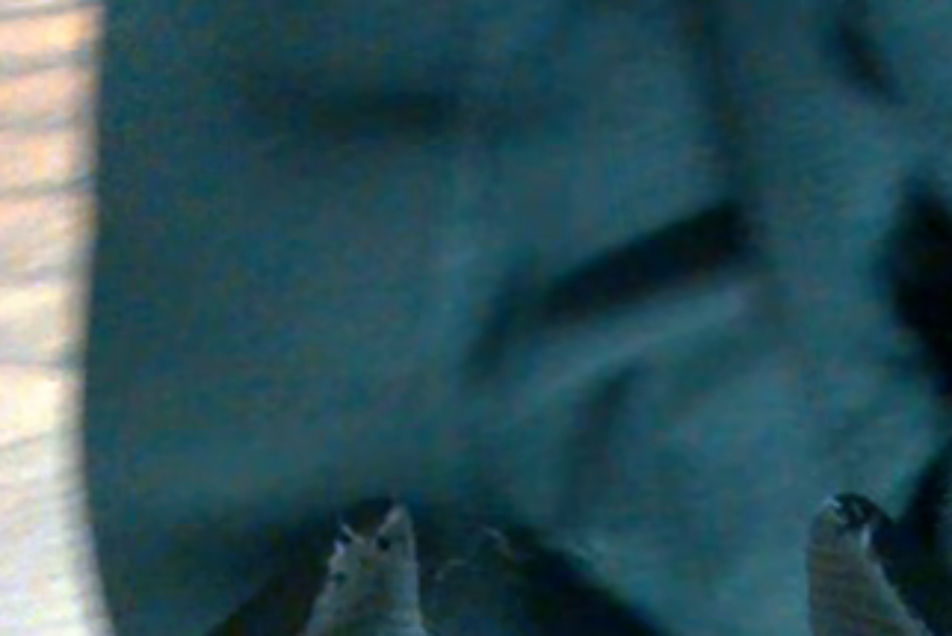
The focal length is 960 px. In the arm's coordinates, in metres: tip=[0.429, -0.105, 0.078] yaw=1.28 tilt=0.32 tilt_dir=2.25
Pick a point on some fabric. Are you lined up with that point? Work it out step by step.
Fabric: pixel (625, 244)
Spot straight below the gripper: (528, 303)
Offset right in the image ≈ 0.017 m
Offset up in the image ≈ 0.011 m
Image right, in the arm's axes = (cos(yaw), sin(yaw)) = (cos(1.28), sin(1.28)) = (0.287, 0.958)
Image up, in the arm's axes = (-sin(yaw), cos(yaw)) = (-0.958, 0.287)
Move = offset right × image right + offset up × image up = 0.017 × (0.287, 0.958) + 0.011 × (-0.958, 0.287) = (-0.006, 0.019) m
New position = tip + move = (0.429, -0.105) + (-0.006, 0.019) = (0.423, -0.086) m
Distance to move = √((-0.006)² + 0.019²) = 0.01992 m
Lined up (within 0.02 m)? 0.01992 < 0.02, so yes
